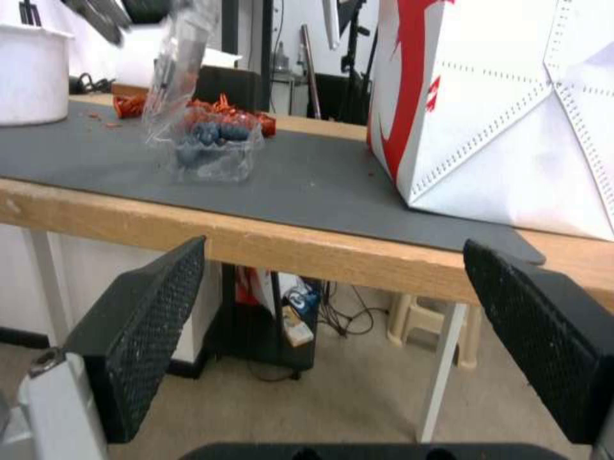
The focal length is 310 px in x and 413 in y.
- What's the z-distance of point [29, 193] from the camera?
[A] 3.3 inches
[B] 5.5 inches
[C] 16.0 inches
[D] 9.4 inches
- [D]
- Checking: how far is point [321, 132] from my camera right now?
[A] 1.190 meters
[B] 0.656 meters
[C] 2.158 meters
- [B]
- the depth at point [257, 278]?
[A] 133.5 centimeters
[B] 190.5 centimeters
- [A]
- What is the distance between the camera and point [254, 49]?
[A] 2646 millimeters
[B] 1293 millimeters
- [B]
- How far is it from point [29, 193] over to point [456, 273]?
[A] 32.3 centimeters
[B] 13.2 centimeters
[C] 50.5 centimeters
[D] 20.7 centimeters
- [A]
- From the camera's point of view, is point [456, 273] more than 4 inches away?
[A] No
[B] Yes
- [B]
